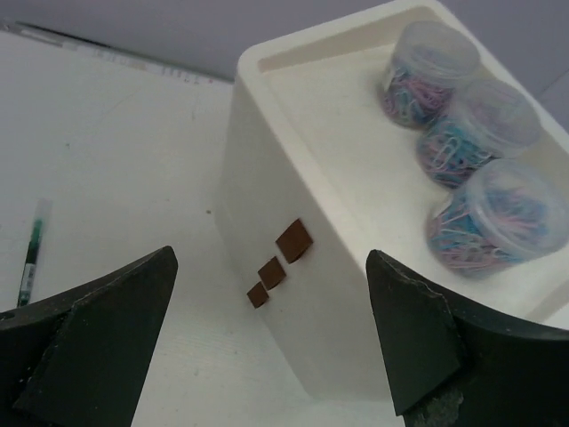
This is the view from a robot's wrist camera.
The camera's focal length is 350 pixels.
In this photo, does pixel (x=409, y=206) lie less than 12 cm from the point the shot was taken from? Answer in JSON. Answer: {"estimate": false}
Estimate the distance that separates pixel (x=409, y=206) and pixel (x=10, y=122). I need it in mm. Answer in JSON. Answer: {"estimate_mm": 511}
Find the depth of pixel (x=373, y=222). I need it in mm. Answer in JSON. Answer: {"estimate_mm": 227}
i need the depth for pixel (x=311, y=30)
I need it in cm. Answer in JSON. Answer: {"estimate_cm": 27.1}
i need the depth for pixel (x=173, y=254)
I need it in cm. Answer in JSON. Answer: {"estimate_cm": 14.8}
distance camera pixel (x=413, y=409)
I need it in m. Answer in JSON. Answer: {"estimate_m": 0.097}
